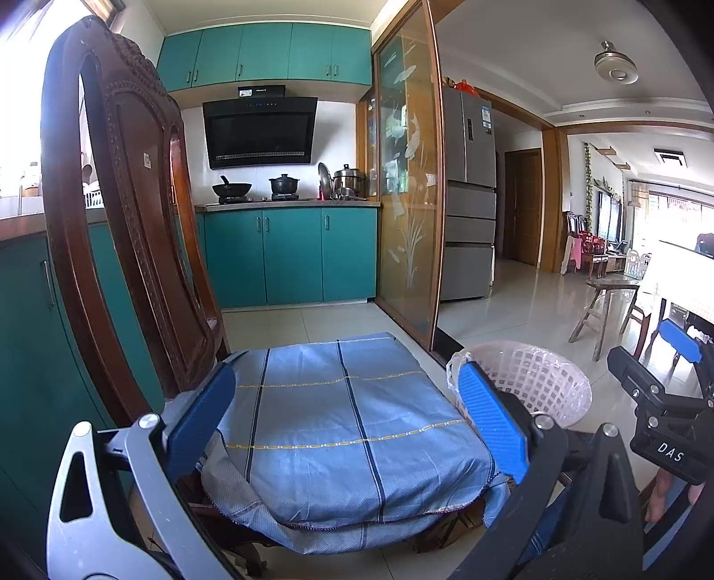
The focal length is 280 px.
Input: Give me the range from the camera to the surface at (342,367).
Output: I'd estimate 1.8 feet.
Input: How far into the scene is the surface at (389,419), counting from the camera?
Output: Around 1.3 feet.
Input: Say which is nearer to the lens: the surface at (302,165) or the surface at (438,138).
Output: The surface at (438,138).
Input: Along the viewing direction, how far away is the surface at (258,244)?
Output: It's 6.0 feet away.
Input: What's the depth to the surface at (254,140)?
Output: Roughly 6.3 feet from the viewpoint.
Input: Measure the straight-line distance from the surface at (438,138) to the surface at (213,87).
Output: Just about 5.8 feet.
